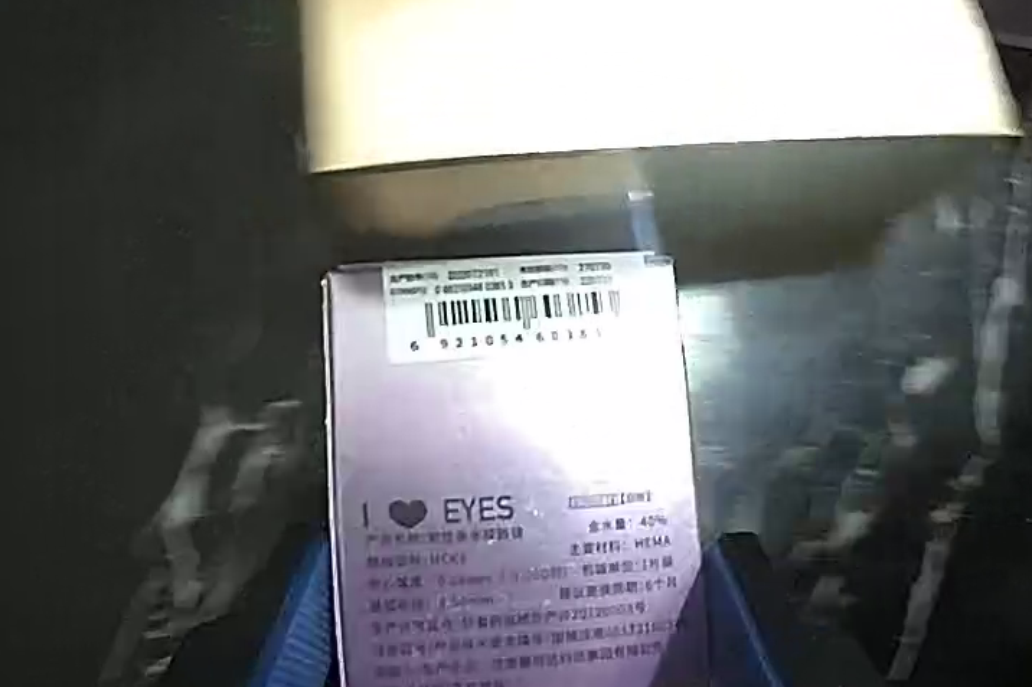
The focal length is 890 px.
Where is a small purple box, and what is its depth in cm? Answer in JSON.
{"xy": [512, 432], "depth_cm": 11.5}
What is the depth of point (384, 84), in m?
0.104
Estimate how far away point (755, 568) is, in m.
0.106
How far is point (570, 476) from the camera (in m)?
0.115
